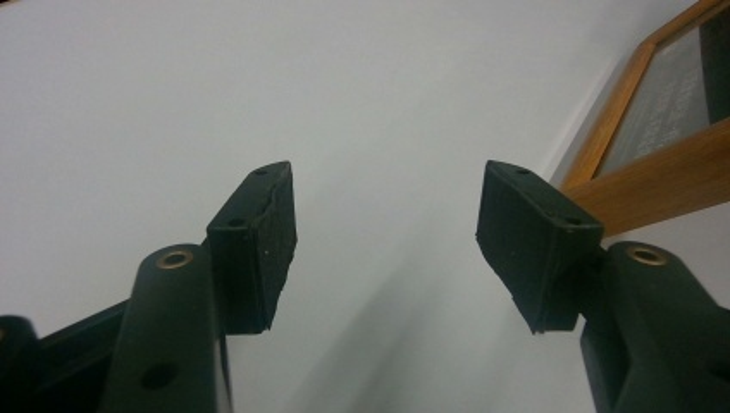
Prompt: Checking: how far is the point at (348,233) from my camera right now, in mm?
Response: 162 mm

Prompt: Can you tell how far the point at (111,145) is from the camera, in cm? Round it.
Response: 19 cm

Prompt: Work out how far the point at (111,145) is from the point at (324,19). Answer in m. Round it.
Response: 0.18 m

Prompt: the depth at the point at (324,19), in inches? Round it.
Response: 11 in

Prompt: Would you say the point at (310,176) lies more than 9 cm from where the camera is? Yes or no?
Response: yes

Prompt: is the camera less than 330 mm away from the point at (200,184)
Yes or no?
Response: yes

